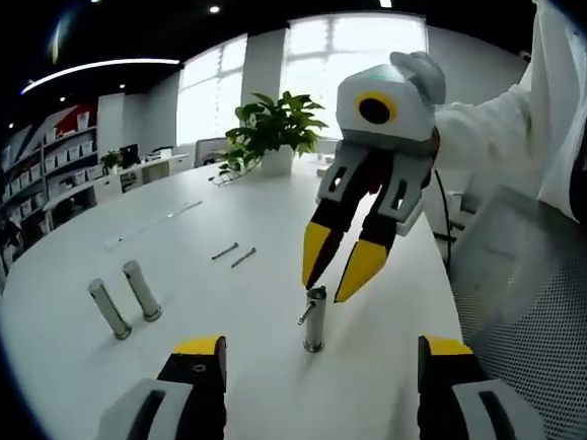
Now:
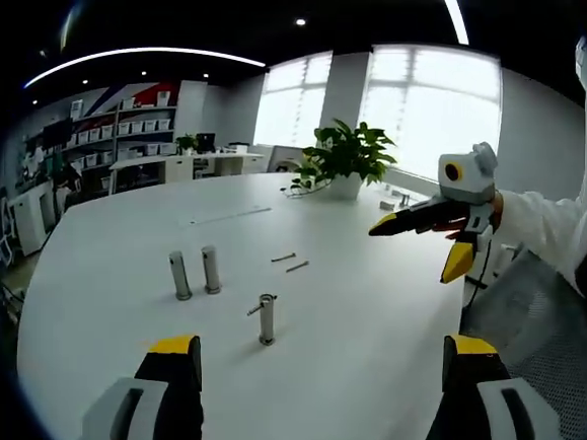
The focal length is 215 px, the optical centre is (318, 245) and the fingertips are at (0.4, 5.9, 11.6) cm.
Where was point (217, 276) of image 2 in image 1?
[152, 297]
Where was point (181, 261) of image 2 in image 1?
[104, 291]
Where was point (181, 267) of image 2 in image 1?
[106, 299]
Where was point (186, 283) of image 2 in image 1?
[118, 317]
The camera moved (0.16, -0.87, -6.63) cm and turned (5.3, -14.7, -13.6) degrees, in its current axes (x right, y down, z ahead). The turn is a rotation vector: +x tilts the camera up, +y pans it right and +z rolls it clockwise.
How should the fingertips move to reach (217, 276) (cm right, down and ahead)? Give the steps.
In image 1: (152, 297)
Lens distortion: too large to triangulate
Estimated depth ≈ 27.5 cm
Right of the camera ≈ -14.1 cm
Down from the camera ≈ 4.3 cm
Offset = (right, down, depth) - fingertips = (-14.1, 4.3, 27.5) - (0.4, 5.9, 11.6) = (-14.5, -1.6, 15.9) cm
Would closing now pinch that exact spot? no
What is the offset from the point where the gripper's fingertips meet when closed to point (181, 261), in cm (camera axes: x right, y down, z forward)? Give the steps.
In image 1: (104, 291)
Lens distortion: too large to triangulate
Estimated depth ≈ 23.6 cm
Right of the camera ≈ -17.6 cm
Down from the camera ≈ 2.0 cm
Offset = (right, down, depth) - fingertips = (-17.6, 2.0, 23.6) - (0.4, 5.9, 11.6) = (-18.0, -3.9, 12.0) cm
Would closing now pinch that exact spot? no
